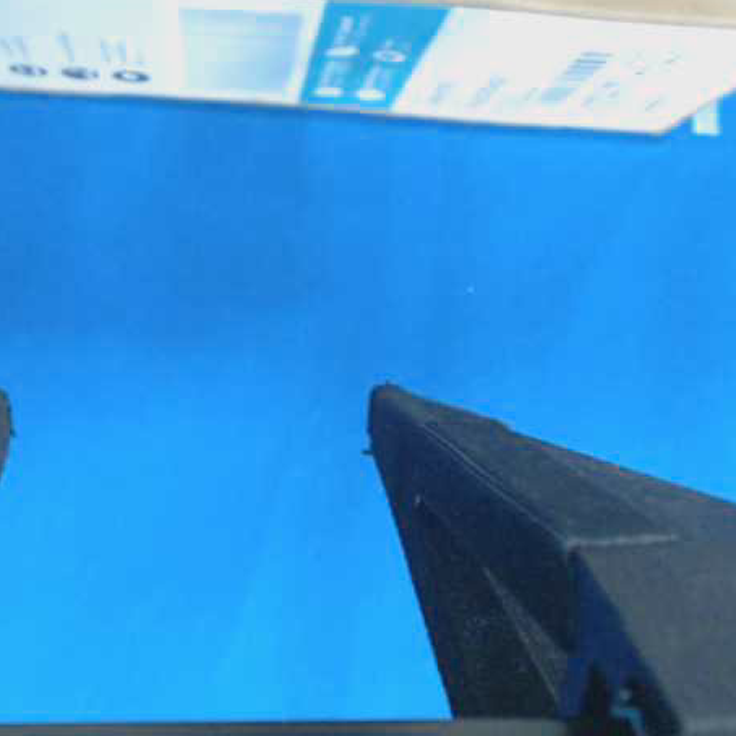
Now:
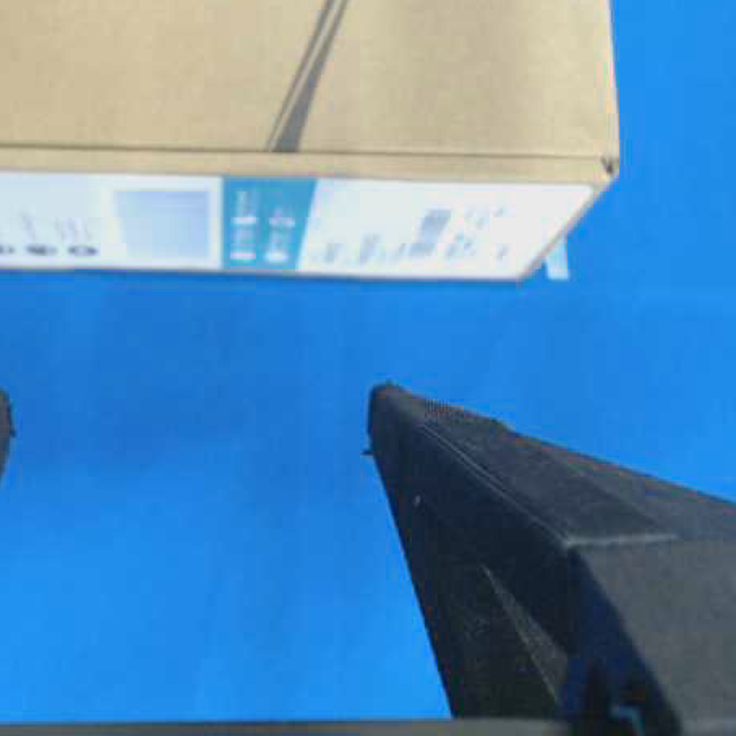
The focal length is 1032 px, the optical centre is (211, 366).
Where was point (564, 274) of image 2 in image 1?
[714, 130]
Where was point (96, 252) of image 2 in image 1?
[147, 78]
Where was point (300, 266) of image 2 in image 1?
[397, 106]
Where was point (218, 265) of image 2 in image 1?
[295, 100]
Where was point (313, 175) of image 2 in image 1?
[444, 3]
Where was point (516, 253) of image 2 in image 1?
[669, 105]
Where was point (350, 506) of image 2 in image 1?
[435, 399]
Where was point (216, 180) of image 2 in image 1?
[317, 3]
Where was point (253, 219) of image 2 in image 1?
[353, 51]
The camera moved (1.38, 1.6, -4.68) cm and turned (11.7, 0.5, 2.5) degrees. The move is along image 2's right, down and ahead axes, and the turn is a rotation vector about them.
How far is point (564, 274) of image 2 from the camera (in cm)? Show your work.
Match in image 1: (714, 130)
Lens distortion: small
With the camera's turn undone = (714, 130) rotated by (-11.7, -0.5, -2.5) degrees = (684, 325)
Parallax in x = 684 - 564 = 120 px
Pixels from centre = 684 - 211 = 473 px
Depth = (focal length * move right - pixels from centre * move ahead) / parallax = (1032 * 1.38 - 473 * (-4.68)) / 120 = (1424.16 - (-2213.64)) / 120 = 3637.8 / 120 = 30.3 cm
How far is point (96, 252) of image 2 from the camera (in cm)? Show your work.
Match in image 1: (147, 78)
Lens distortion: small
With the camera's turn undone = (147, 78) rotated by (-11.7, -0.5, -2.5) degrees = (133, 299)
Parallax in y = 299 - 252 = 47 px
Pixels from centre = 299 - 366 = -67 px
Depth = (focal length * move down - pixels from centre * move ahead) / parallax = (1032 * 1.6 - (-67) * (-4.68)) / 47 = (1651.2 - 313.56) / 47 = 1337.64 / 47 = 28.5 cm
